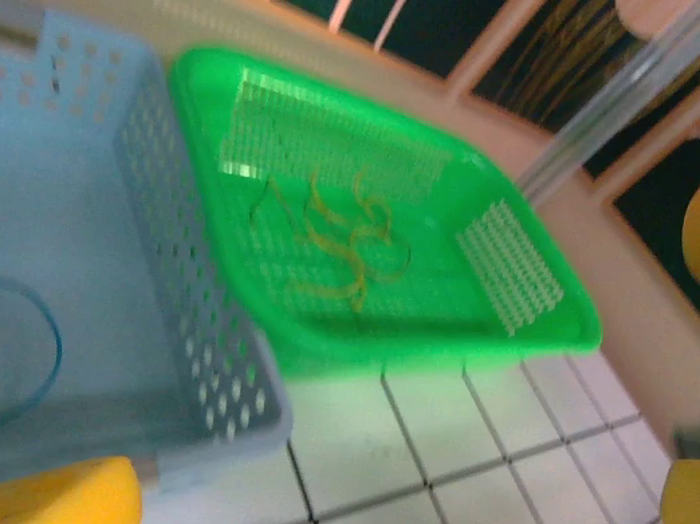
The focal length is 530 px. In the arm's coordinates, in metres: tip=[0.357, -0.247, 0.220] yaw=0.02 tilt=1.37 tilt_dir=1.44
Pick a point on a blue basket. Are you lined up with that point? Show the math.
Blue basket: pixel (82, 209)
Spot straight below the gripper: below the image
Gap right in the image ≈ -0.108 m
Gap up in the image ≈ 0.243 m
Image right, in the arm's axes = (cos(yaw), sin(yaw)) = (cos(0.02), sin(0.02)) = (1.000, 0.020)
Image up, in the arm's axes = (-sin(yaw), cos(yaw)) = (-0.020, 1.000)
Move = gap right × image right + gap up × image up = -0.108 × (1.000, 0.020) + 0.243 × (-0.020, 1.000) = (-0.113, 0.241) m
Goal = tip + move = (0.357, -0.247) + (-0.113, 0.241) = (0.244, -0.006) m
Distance to move = √((-0.113)² + 0.241²) = 0.266 m
Lined up (within 0.02 m)? 0.266 ≥ 0.02, so no
